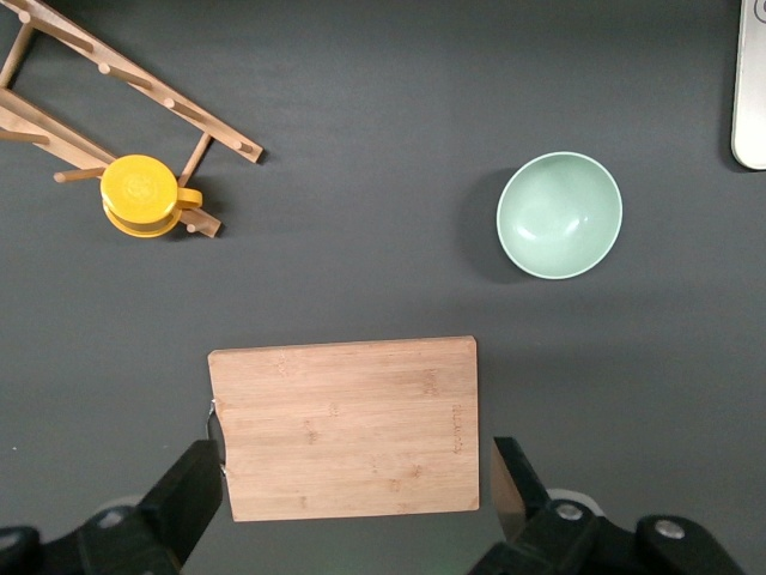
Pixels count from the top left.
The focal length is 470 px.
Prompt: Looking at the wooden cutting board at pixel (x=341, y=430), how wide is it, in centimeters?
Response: 32.2

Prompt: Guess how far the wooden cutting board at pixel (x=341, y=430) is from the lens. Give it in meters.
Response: 0.589

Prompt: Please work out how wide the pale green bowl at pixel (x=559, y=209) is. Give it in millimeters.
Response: 132

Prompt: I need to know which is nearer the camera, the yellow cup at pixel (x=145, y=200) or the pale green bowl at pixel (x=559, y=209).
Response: yellow cup

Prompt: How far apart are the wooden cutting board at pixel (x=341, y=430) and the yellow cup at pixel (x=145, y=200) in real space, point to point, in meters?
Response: 0.348

